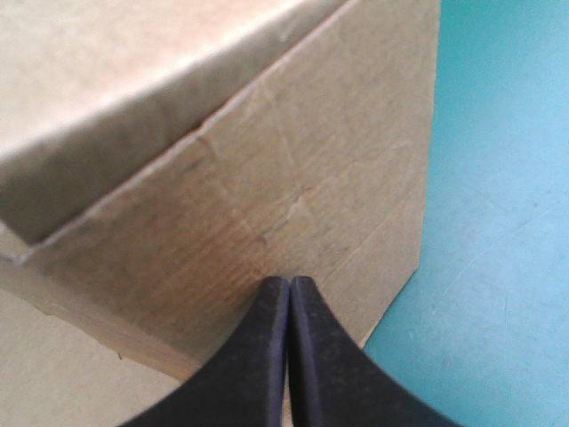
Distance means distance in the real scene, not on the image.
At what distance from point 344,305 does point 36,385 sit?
0.753ft

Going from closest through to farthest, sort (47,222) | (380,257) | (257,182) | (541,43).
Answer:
1. (47,222)
2. (257,182)
3. (380,257)
4. (541,43)

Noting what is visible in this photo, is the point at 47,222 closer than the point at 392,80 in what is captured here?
Yes

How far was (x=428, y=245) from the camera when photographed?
0.239m

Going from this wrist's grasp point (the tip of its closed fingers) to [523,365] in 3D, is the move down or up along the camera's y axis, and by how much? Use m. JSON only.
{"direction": "down", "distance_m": 0.048}

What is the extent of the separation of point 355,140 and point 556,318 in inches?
6.36

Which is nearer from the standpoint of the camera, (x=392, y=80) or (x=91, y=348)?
(x=392, y=80)

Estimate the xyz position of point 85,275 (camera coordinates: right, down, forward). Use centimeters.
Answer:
(-3.3, 1.4, 7.3)

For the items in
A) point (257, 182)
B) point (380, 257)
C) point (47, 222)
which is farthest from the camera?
point (380, 257)

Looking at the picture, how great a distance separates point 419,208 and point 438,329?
0.244ft

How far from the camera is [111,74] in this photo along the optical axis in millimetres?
68

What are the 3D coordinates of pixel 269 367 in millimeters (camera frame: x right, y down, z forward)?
(-2, 30, 76)

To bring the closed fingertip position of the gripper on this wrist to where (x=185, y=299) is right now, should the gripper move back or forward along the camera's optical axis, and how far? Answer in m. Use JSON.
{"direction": "back", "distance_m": 0.026}

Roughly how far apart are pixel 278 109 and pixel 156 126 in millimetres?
27

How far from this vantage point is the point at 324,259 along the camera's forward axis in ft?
0.463

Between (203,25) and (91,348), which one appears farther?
(91,348)

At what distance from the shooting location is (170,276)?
0.291 feet

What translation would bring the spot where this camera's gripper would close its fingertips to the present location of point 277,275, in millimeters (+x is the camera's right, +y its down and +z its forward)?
(-3, -9, 0)

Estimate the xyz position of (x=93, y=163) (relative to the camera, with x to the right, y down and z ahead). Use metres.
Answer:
(-0.028, -0.004, 0.065)

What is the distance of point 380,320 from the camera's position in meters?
0.233

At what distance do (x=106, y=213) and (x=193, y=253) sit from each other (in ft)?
0.080

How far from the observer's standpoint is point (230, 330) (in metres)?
0.118

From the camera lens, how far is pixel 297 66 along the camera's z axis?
0.085 metres

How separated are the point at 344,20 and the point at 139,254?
0.060m

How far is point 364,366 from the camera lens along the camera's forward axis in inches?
3.06

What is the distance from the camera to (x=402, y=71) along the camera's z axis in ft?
0.377

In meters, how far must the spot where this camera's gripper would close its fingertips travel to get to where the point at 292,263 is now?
0.012
